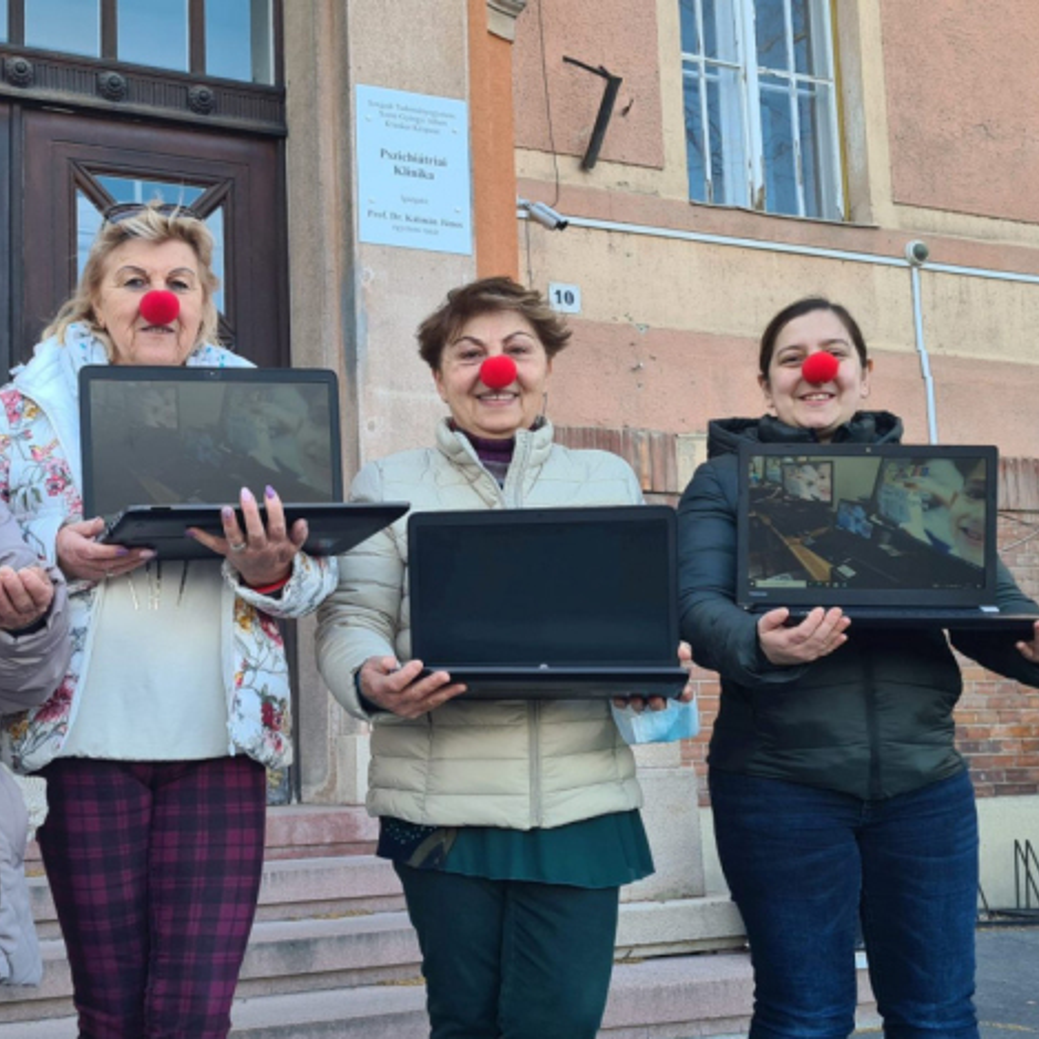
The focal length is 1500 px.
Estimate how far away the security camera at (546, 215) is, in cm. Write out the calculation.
Endpoints: (516, 203), (569, 226)
True span ≈ 27.3 cm
Span in the image = √((569 − 516)² + (226 − 203)²) = 58 px
Distance from the camera = focal length × true span ÷ span in the image = 1500 × 27.3 ÷ 58 = 706.0 cm
